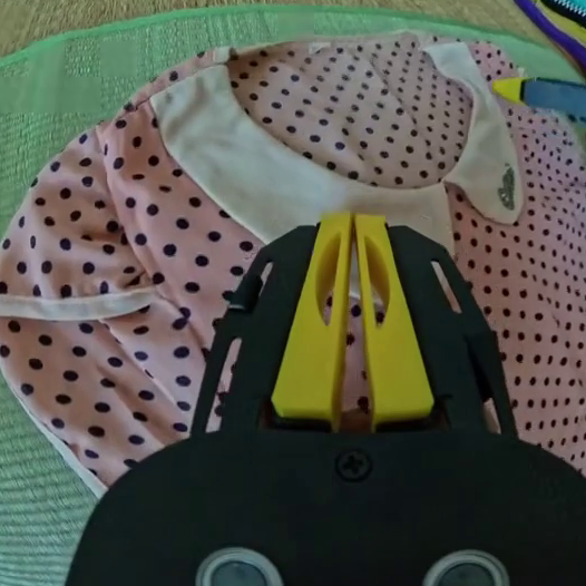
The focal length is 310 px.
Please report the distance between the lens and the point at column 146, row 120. 6.8 in
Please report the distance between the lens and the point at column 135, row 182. 6.8 in
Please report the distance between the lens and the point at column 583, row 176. 10.5 in
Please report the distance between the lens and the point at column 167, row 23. 8.4 in
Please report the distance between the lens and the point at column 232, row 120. 7.7 in
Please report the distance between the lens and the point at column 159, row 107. 6.9 in
